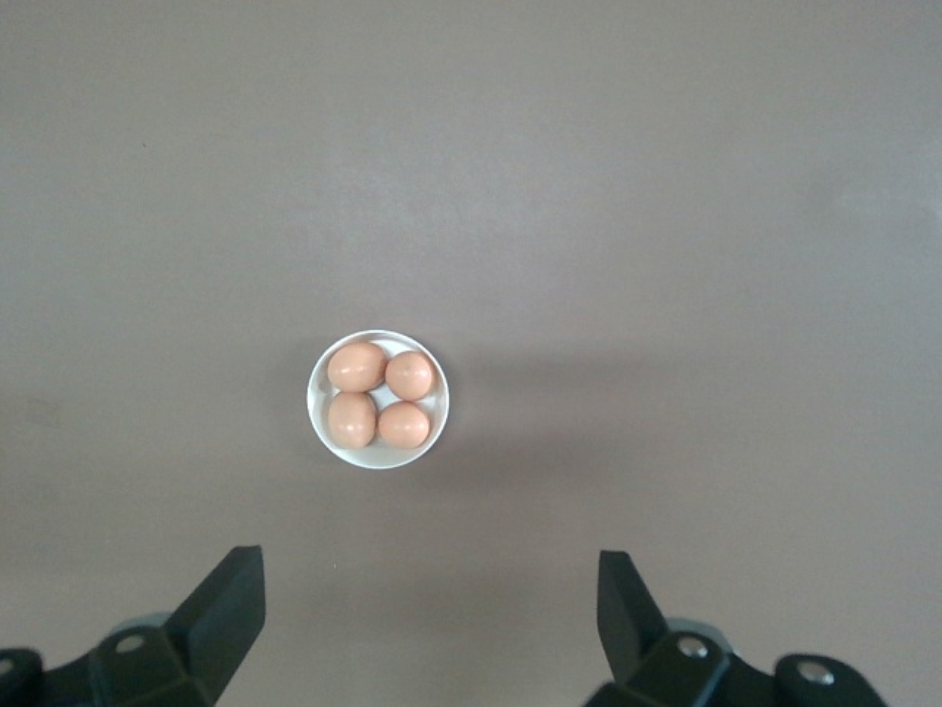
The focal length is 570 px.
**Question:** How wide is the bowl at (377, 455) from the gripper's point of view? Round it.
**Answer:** 5 inches.

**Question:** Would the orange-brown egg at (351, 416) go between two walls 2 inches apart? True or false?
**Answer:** True.

